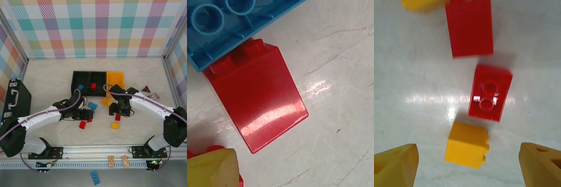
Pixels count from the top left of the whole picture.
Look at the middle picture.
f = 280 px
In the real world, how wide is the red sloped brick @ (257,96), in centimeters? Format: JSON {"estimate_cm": 3.1}
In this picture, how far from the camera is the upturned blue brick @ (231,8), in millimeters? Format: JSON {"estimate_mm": 121}
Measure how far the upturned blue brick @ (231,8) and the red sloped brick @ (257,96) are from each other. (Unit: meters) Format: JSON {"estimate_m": 0.040}
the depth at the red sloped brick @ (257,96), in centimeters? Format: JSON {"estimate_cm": 11.9}
